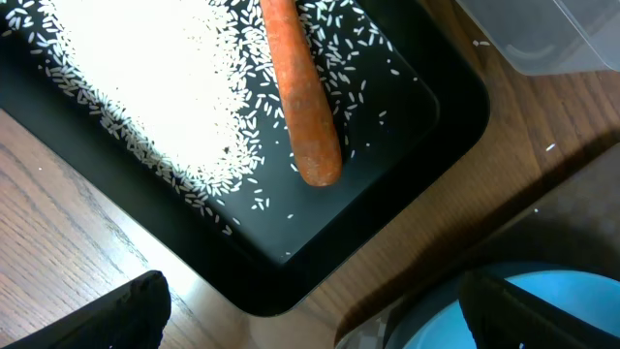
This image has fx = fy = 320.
Query: I need to center on the black tray at <263, 282>. Shift left or right? Tell me briefly.
Result: From what I can see, left.
Query: Looking at this photo, what's the depth of the carrot stick at <313, 135>? Answer in a sentence.
Result: That's 181 millimetres.
Query: How far forward along the gripper's pointing direction does the black tray at <263, 282> sit relative to the gripper's fingertips? Tell me briefly.
Result: Still 91 millimetres.
Query: What left-right and up-down translation of the end effector aligns it with the carrot stick at <313, 135>, leaving depth alone? Answer in a sentence.
Result: You'd go 1 millimetre right and 13 millimetres up.
